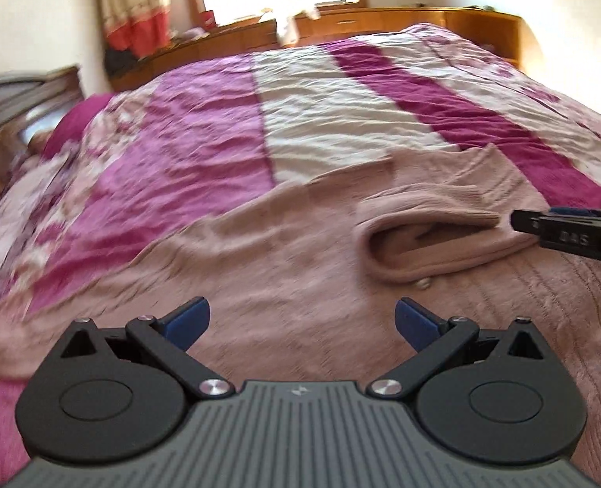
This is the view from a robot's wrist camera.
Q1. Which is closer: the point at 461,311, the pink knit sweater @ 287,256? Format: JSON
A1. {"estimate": "point at 461,311"}

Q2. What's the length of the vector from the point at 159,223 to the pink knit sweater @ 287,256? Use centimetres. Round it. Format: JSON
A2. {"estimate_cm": 22}

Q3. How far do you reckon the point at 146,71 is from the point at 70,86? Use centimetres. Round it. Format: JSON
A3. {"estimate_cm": 72}

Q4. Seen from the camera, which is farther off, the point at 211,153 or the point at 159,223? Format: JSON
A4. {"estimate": "point at 211,153"}

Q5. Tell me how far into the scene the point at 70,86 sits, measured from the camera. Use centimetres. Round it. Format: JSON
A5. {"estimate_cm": 126}

